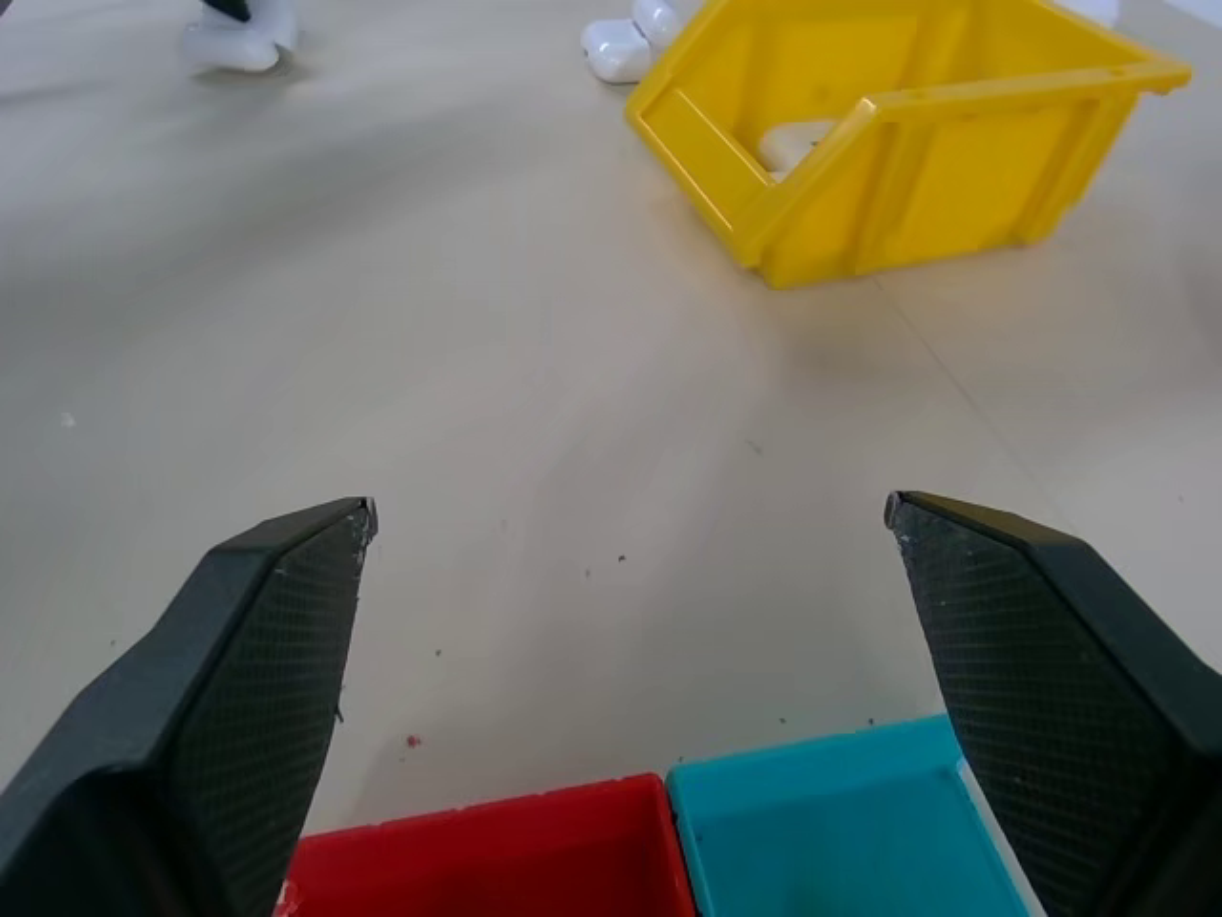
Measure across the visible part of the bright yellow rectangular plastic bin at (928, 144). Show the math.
Real size ≈ 18.2 cm
Endpoints: (646, 144), (1114, 144)
Size in pixels = 1114 - 646 = 468 px
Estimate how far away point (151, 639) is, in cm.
6.3
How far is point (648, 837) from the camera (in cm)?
14.0
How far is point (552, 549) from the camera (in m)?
0.212
